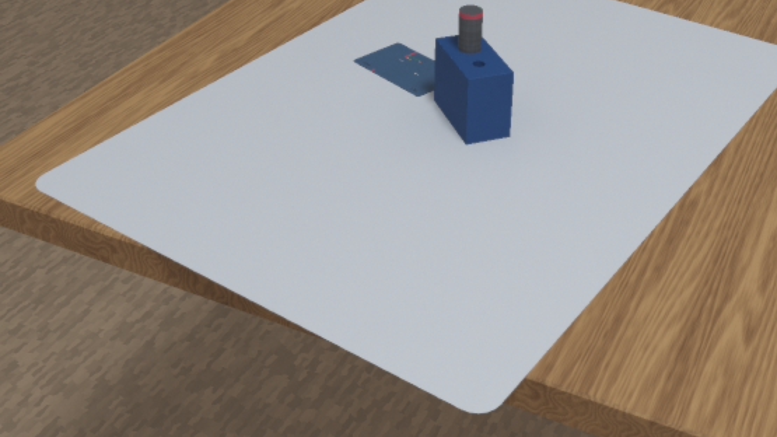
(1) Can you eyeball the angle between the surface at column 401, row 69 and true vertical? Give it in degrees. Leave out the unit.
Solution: 90
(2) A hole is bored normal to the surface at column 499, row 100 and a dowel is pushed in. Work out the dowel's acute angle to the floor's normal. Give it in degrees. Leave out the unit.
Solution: 90
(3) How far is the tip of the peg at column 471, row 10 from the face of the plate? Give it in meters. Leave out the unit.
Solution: 0.03
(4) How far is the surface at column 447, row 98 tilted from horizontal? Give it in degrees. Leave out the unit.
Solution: 90
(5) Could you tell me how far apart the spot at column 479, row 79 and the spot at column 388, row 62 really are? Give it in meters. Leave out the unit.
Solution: 0.16
